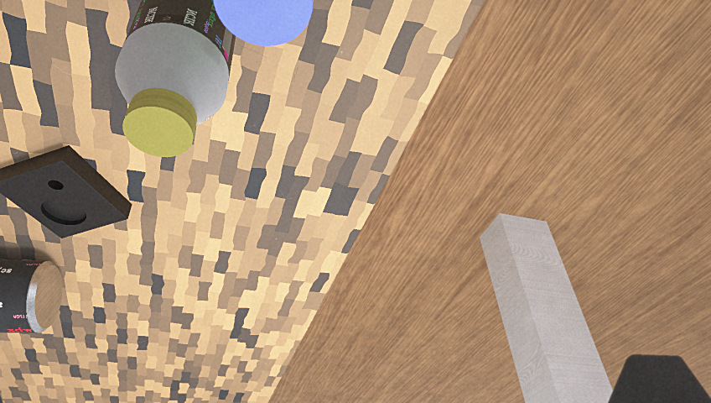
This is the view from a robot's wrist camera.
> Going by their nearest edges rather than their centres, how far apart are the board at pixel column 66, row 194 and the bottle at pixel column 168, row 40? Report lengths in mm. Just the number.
136
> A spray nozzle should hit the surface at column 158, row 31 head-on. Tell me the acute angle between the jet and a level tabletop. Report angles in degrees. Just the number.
0
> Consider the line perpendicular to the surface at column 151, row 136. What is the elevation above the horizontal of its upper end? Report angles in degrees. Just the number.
90
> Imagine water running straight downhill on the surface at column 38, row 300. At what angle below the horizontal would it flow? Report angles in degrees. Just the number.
90
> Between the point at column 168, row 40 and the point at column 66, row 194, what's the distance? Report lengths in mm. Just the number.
229
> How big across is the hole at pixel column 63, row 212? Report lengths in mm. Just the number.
34
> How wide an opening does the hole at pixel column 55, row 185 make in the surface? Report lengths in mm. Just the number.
11
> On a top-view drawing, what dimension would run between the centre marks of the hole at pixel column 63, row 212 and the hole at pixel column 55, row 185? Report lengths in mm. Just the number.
33
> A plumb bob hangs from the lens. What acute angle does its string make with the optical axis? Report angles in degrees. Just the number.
49
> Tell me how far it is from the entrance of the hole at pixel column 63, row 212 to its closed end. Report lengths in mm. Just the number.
5
